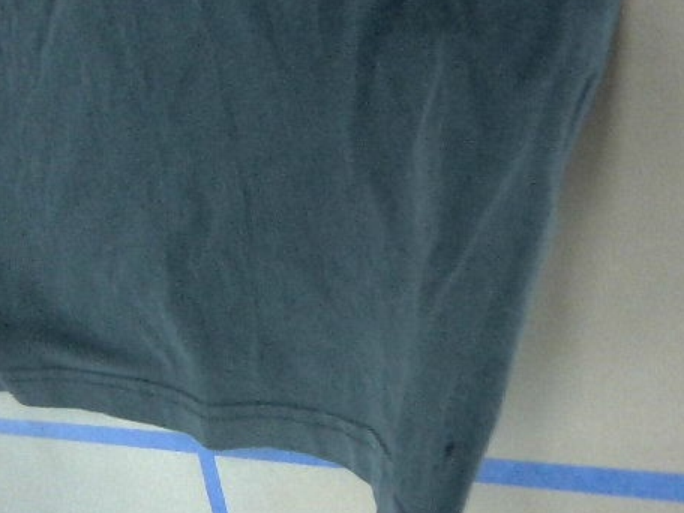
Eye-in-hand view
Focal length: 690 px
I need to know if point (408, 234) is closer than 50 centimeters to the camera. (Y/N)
Y

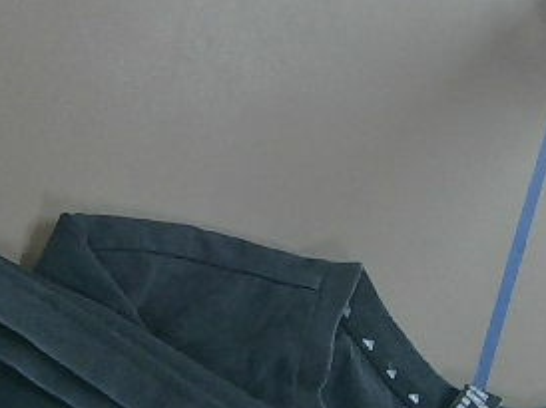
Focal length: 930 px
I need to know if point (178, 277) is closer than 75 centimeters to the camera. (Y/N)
Y

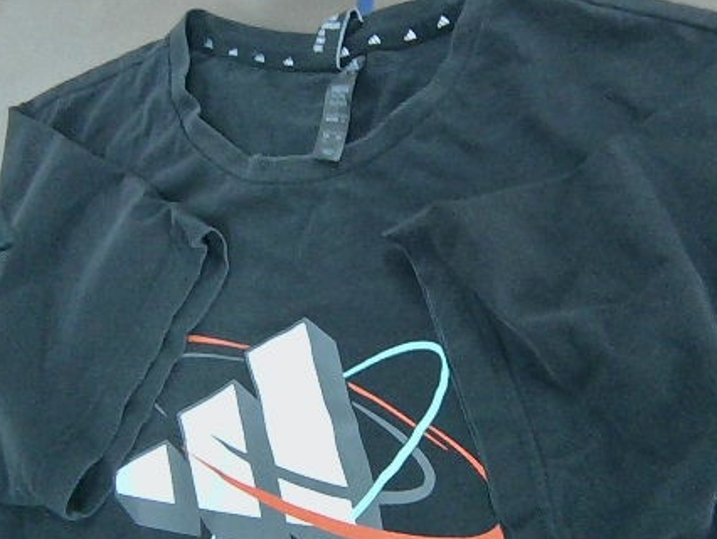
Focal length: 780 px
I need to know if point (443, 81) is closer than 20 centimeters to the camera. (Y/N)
N

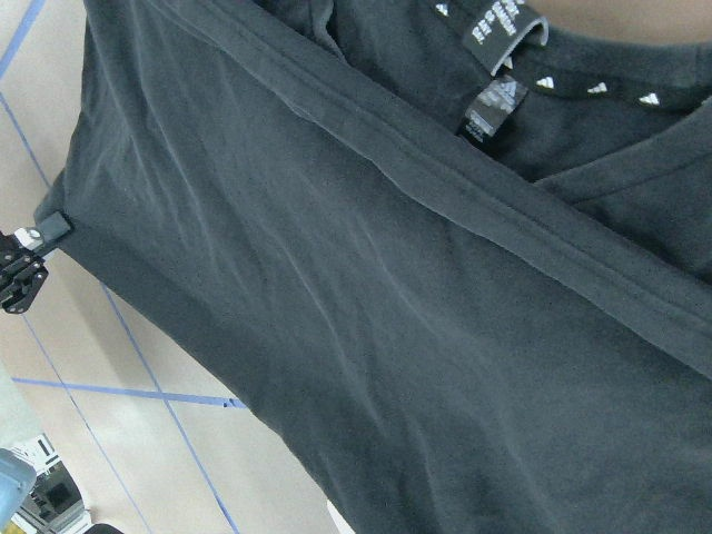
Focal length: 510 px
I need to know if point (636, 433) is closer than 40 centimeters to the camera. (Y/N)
Y

